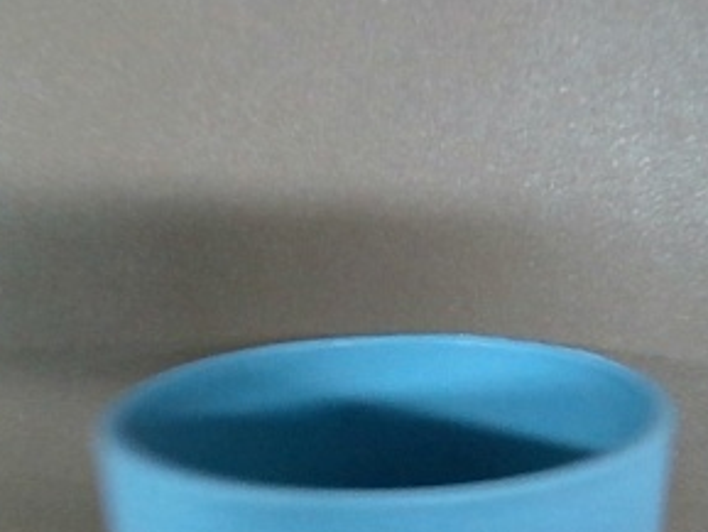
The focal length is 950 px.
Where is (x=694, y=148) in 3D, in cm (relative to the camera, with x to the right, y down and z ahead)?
(5.7, -2.0, 15.6)

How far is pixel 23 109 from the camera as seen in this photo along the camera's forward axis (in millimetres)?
168

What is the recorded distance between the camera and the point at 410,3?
6.29 inches

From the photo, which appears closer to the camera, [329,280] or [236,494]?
[236,494]

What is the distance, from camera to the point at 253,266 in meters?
0.166

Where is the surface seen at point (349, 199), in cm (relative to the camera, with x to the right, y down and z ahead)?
(-0.1, -1.1, 16.3)

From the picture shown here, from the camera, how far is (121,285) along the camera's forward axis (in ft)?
0.552

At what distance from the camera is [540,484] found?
0.105 meters

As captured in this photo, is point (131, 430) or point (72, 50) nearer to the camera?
point (131, 430)

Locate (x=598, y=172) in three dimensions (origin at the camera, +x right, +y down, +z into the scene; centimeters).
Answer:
(4.1, -1.5, 15.8)

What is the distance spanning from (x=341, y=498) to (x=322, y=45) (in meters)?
0.086

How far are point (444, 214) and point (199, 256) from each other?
42 mm

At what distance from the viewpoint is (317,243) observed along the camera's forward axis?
0.164 meters

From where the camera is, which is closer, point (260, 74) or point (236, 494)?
point (236, 494)

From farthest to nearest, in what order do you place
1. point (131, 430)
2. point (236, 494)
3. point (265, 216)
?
point (265, 216)
point (131, 430)
point (236, 494)

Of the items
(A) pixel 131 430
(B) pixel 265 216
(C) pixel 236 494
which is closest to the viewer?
(C) pixel 236 494

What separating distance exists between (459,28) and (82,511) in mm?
107

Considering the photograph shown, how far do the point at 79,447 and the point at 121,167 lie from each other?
0.050m

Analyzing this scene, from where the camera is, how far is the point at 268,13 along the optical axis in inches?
6.40

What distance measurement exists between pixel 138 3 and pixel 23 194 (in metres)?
0.038

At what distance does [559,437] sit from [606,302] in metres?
0.025

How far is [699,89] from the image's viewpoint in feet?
0.511

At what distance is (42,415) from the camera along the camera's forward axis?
0.171 metres
